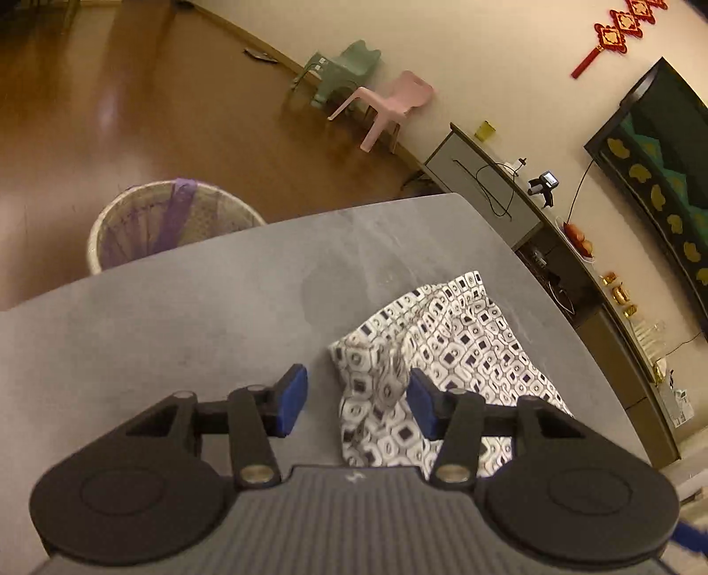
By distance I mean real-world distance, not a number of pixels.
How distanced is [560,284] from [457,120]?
1.08 m

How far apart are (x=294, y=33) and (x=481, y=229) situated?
2.62 metres

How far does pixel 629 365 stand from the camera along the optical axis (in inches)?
47.03

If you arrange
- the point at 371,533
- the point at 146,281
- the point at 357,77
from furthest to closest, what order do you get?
the point at 357,77 > the point at 146,281 > the point at 371,533

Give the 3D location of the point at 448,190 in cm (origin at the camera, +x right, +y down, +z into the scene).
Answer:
(45.1, -55.1, 154.4)

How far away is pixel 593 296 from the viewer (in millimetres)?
1365

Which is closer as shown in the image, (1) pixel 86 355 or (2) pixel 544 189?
(1) pixel 86 355

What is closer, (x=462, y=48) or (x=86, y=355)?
(x=86, y=355)

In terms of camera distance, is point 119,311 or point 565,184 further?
point 565,184

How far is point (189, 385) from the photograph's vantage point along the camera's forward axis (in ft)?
0.50

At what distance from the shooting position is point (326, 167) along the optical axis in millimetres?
1430

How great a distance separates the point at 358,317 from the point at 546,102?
6.024 ft

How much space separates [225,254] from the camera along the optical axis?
8.34 inches

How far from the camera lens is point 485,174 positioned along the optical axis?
1.40m

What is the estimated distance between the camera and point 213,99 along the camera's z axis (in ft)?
4.41

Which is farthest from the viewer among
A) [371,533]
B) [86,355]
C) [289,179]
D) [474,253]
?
[289,179]

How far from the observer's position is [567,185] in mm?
1437

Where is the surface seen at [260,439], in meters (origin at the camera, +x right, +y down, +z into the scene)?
(-0.023, 0.033, 0.071)

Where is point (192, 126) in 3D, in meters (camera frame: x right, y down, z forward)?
(-0.698, -0.742, 1.138)

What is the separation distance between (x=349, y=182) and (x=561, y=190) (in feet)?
3.71

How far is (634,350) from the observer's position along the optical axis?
3.953ft

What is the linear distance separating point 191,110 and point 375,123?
976mm

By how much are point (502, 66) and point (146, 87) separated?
189.8 cm
